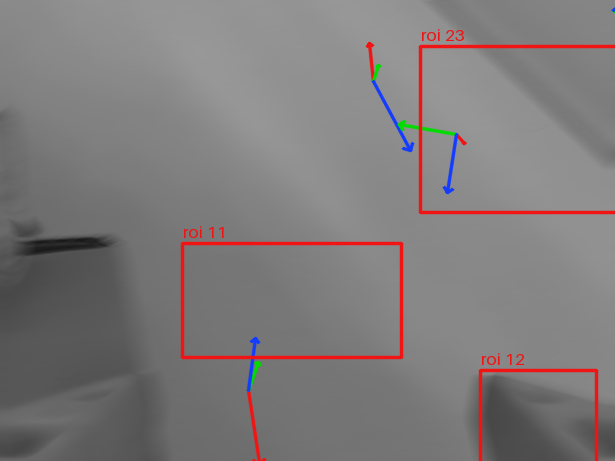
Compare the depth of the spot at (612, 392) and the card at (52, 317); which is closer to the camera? the card at (52, 317)
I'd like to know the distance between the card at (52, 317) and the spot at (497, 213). Estimated: 26 centimetres.
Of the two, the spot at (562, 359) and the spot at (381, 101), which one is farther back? It's the spot at (381, 101).
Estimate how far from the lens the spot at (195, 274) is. Maybe 21 centimetres.
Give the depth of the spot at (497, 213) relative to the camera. The camera is 28 centimetres from the spot at (497, 213).
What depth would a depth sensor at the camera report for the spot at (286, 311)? About 22 centimetres.
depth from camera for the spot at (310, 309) Somewhere near 22 centimetres.
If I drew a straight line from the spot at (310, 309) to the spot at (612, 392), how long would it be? It's about 18 centimetres.
